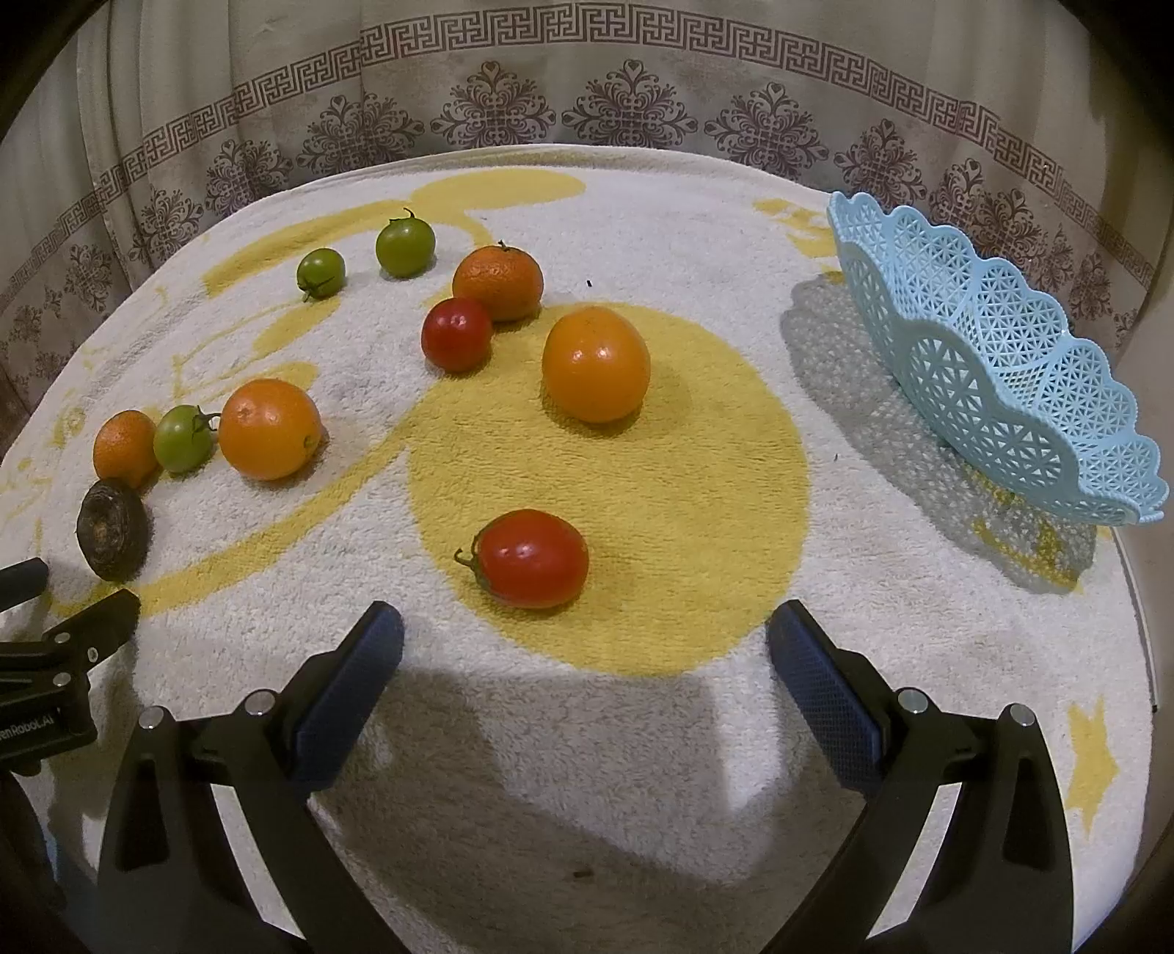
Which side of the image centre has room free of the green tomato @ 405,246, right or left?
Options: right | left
right
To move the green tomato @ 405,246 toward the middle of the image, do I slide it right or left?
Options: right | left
right
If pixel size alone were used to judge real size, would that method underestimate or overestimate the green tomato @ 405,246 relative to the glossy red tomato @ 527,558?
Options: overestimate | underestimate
underestimate
